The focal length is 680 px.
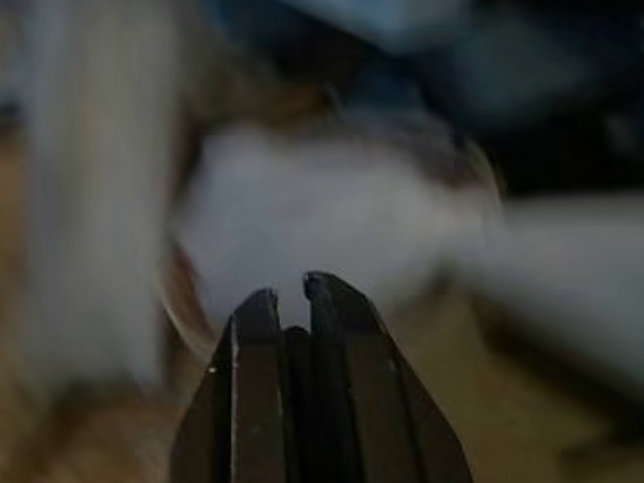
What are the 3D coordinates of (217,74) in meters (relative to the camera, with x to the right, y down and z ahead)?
(-0.033, -0.052, 0.206)

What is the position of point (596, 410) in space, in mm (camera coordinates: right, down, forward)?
(47, 29, 125)

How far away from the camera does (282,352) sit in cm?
8.6

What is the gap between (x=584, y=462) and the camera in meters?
0.120

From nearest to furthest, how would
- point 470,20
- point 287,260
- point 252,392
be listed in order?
point 252,392 < point 287,260 < point 470,20

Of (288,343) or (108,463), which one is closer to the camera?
(288,343)

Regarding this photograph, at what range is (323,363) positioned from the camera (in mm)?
85

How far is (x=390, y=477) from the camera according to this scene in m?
0.069

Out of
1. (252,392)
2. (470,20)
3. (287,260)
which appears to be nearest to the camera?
(252,392)

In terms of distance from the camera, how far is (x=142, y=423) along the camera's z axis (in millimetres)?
152

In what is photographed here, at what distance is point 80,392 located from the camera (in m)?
0.164

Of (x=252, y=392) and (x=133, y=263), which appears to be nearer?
(x=252, y=392)

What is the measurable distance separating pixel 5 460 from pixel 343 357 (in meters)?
0.114

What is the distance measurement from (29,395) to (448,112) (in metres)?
0.127

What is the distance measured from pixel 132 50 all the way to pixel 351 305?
0.118 meters

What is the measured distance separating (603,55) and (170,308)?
0.109 meters

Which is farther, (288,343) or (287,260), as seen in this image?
(287,260)

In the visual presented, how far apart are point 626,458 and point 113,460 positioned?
0.331 ft

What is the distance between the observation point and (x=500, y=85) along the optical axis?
15.9 centimetres

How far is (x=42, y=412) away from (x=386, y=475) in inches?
4.85

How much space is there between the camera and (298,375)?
0.090 metres

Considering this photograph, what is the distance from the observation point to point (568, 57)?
0.504ft

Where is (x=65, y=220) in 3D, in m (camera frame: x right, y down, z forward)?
(-0.062, -0.005, 0.156)
